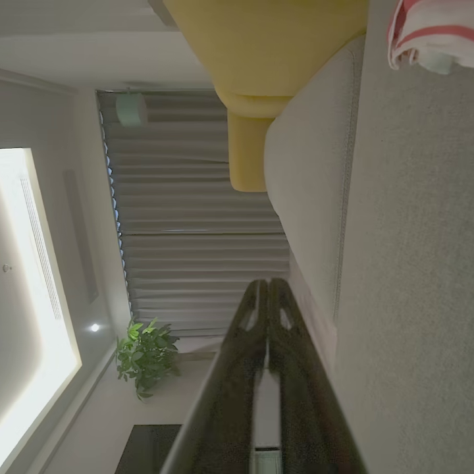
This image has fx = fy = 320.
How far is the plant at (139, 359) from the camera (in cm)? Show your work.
Actual size ~ 60.7 cm
Opposite edges: (116, 361), (175, 358)
Apparent size = sqrt((175 - 116)**2 + (361 - 358)**2) = 59 px
Depth = focal length * actual size / apparent size = 320 * 60.7 / 59 = 329.2 cm
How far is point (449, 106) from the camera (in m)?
0.19
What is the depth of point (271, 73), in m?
0.91
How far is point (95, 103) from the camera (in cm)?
325.0
